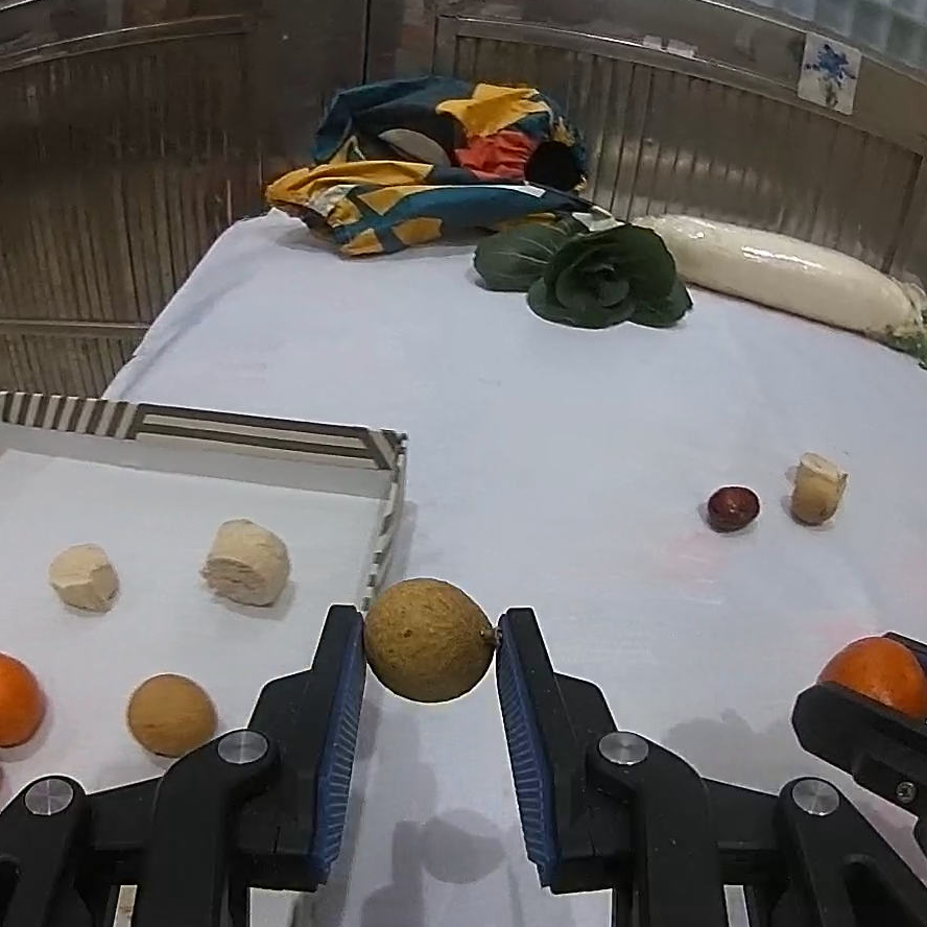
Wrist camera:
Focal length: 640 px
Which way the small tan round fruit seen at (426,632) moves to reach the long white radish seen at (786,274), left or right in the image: right.
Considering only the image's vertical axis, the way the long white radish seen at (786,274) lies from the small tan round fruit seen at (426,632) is up.
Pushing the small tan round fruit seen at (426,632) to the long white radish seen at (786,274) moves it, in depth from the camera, farther
